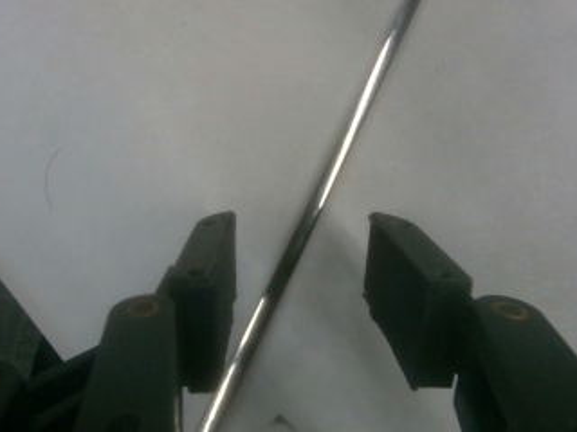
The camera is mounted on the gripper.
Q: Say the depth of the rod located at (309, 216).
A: around 0.126 meters
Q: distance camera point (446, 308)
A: around 0.072 meters
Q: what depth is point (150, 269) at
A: around 0.124 meters
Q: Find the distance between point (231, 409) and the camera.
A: around 0.126 meters
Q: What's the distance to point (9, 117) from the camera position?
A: around 0.122 meters
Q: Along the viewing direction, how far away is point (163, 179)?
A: around 0.124 meters
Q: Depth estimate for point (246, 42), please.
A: around 0.124 meters
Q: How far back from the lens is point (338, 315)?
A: around 0.127 meters
